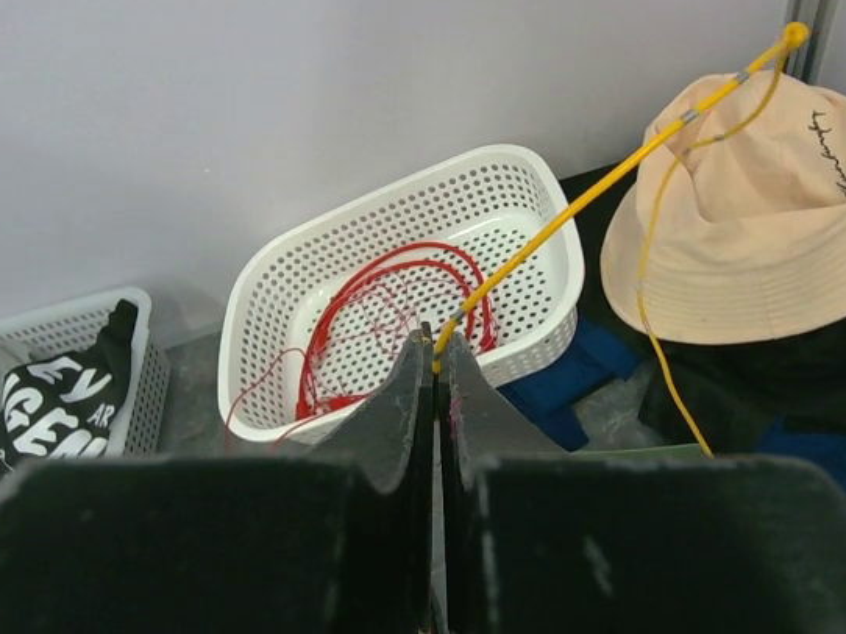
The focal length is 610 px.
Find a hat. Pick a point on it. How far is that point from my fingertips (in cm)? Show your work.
Where the fingertips would meet: at (438, 346), depth ≈ 14.9 cm
Hat: at (795, 220), depth ≈ 43.2 cm
Ahead = object depth − fingertip depth = 43.2 − 14.9 = 28.3 cm
Right of the fingertips ≈ 25.0 cm
Down from the fingertips ≈ -4.9 cm
Straight-line distance = √(ahead² + right² + down²) = √(28.3² + 25.0² + (-4.9)²) = 38.1 cm
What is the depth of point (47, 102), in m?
0.51
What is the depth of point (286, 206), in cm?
64.7
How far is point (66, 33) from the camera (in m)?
0.47
